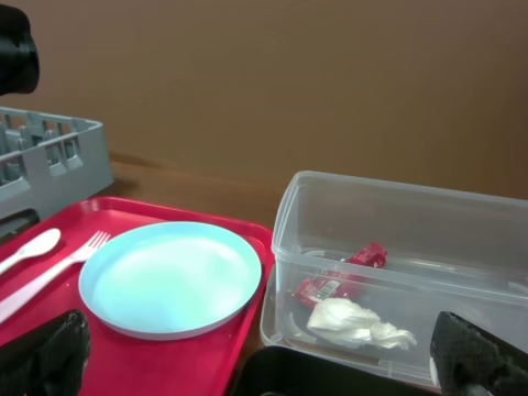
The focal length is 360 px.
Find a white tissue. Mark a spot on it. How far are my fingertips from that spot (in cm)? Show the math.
Where the fingertips would meet: at (259, 327), depth ~ 9.5 cm
White tissue: at (345, 323), depth ~ 29.5 cm
Forward = object depth - fingertip depth = 29.5 - 9.5 = 20.0 cm
Right of the fingertips ~ 7.1 cm
Down from the fingertips ~ 7.1 cm
Straight-line distance = sqrt(forward**2 + right**2 + down**2) = sqrt(20.0**2 + 7.1**2 + 7.1**2) = 22.4 cm
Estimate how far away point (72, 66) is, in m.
0.649
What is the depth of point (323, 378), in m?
0.257
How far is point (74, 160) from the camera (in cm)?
52.3
